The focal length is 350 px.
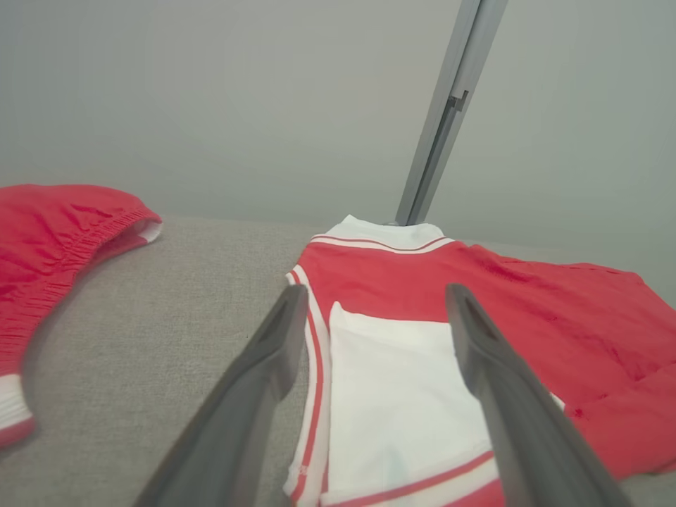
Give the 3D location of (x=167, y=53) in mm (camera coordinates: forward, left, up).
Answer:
(486, 222, 262)

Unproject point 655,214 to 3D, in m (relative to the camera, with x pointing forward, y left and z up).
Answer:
(0.772, -0.806, 0.103)

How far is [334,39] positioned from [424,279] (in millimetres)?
394

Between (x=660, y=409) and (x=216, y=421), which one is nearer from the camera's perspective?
(x=216, y=421)

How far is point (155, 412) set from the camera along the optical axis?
17.1 centimetres

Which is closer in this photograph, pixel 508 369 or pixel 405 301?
pixel 508 369

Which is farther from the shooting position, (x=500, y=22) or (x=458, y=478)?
(x=500, y=22)

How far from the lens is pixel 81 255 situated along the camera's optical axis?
237mm

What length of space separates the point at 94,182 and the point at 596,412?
2.232 feet

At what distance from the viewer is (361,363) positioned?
7.81 inches

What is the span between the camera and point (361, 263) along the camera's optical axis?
300 millimetres

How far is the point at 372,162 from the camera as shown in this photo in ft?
2.015

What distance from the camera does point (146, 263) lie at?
10.57 inches

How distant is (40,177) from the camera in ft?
1.817

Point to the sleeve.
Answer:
(397, 381)

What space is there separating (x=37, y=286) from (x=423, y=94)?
545mm

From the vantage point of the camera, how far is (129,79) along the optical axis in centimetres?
49.7

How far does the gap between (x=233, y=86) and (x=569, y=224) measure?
0.750 m
